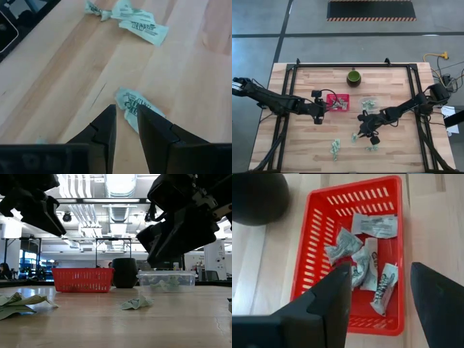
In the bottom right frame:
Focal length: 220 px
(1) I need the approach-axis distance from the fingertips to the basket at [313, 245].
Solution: 13.3 cm
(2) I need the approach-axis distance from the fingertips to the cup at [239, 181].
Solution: 16.9 cm
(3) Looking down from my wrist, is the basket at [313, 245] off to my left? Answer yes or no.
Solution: Yes
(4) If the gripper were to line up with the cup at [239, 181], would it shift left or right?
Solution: Left
